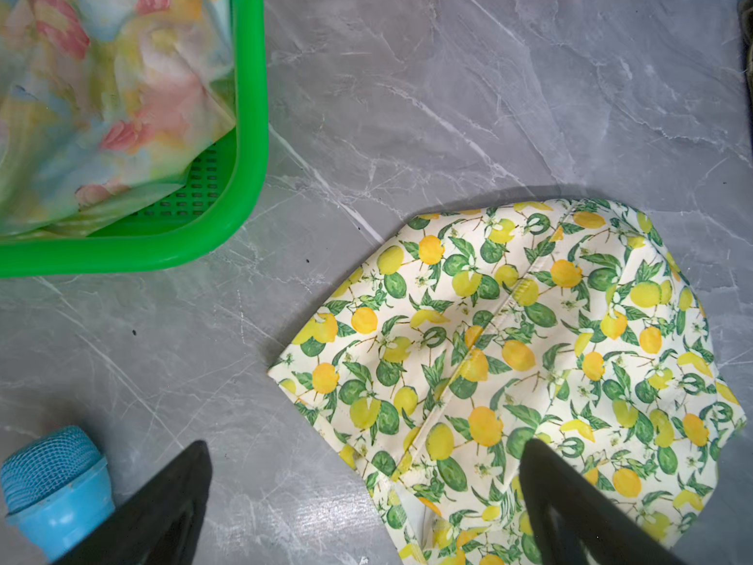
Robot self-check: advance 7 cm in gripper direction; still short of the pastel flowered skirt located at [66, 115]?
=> yes
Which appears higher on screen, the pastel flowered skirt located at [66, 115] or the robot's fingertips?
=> the pastel flowered skirt located at [66, 115]
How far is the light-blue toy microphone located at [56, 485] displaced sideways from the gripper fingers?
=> left by 19 cm
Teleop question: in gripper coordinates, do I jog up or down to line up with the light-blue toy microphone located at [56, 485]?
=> down
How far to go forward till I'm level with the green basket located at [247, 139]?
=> 13 cm
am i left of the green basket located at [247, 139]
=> no
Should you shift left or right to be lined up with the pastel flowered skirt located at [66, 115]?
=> left
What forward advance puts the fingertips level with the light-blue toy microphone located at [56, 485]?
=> 6 cm
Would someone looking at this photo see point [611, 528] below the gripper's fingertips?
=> yes
